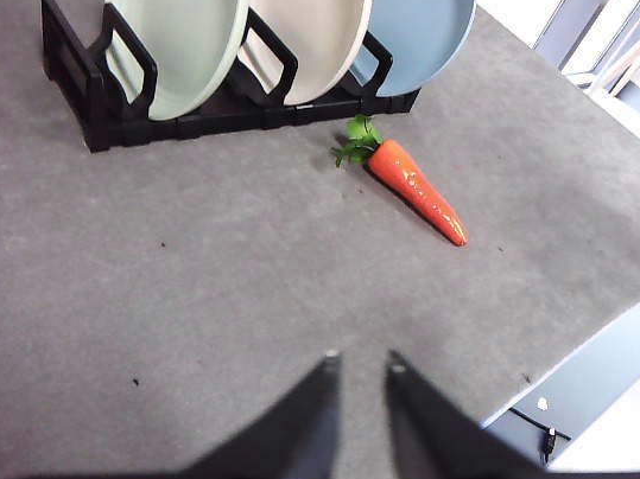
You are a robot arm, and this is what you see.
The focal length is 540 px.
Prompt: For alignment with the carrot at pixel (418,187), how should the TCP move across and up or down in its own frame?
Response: right 5.7 centimeters; down 5.3 centimeters

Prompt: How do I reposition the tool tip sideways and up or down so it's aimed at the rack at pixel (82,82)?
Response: left 23.5 centimeters; up 5.3 centimeters

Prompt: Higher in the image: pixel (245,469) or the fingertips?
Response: the fingertips

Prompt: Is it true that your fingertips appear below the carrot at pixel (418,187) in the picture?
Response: yes

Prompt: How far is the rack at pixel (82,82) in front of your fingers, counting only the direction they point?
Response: 36.2 centimeters

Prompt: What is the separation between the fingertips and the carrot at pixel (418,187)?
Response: 44.2 centimeters

